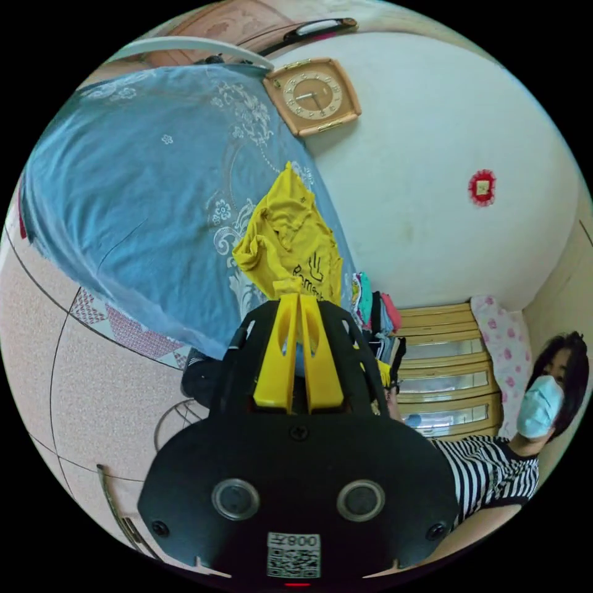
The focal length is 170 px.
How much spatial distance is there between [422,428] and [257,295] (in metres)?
3.163

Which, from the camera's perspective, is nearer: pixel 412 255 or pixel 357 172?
pixel 357 172

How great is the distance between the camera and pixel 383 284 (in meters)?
2.486

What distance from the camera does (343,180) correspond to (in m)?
1.320

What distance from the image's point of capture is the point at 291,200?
28.45 inches

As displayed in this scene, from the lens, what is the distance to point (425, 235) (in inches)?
61.95

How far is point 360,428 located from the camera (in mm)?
48

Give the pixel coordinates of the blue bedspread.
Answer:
(136, 203)

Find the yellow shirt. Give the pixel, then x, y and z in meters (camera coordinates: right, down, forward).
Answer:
(290, 237), at (-0.038, -0.287, 0.745)

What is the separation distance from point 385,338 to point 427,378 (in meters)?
1.207

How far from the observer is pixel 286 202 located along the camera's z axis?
26.96 inches

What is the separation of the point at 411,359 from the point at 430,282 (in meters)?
1.290

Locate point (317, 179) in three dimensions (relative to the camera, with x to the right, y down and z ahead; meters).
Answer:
(0.152, -0.999, 1.209)

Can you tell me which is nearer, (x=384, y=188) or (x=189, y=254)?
(x=189, y=254)

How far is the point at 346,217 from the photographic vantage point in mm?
1667

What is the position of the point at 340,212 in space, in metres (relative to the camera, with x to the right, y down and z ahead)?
(0.429, -0.924, 1.624)

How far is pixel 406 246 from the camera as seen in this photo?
1.784 meters

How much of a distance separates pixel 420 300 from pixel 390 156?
2445mm

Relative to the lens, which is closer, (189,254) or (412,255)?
(189,254)
